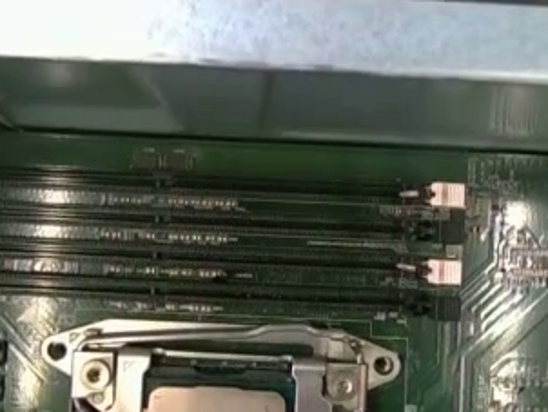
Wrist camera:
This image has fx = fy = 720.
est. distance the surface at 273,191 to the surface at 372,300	0.042 m
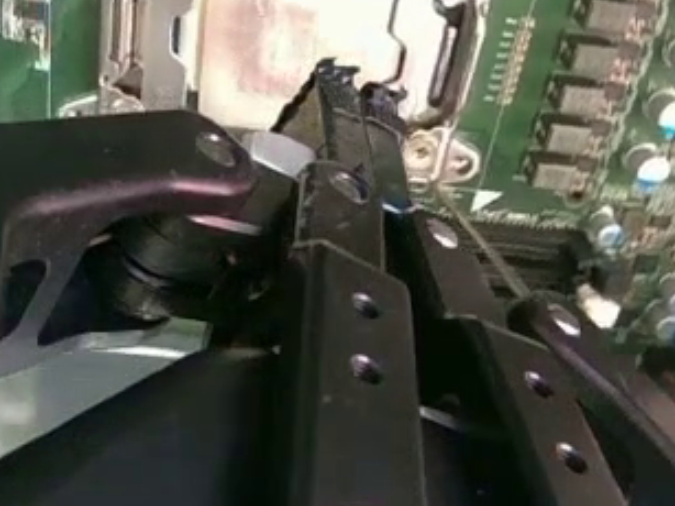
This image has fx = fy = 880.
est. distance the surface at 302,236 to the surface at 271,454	0.037 m
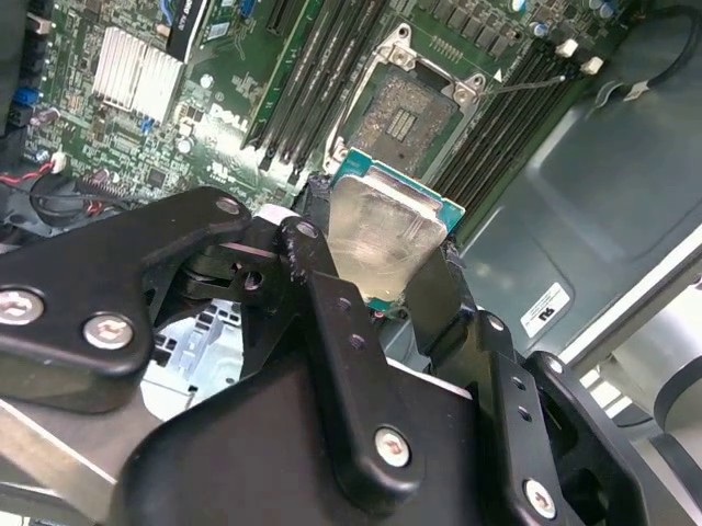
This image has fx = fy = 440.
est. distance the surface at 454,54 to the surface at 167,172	0.205 m
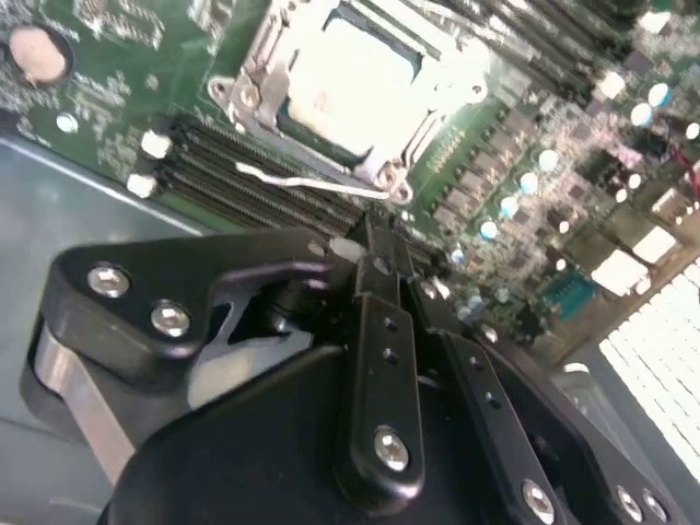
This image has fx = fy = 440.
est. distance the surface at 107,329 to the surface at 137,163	0.138 m
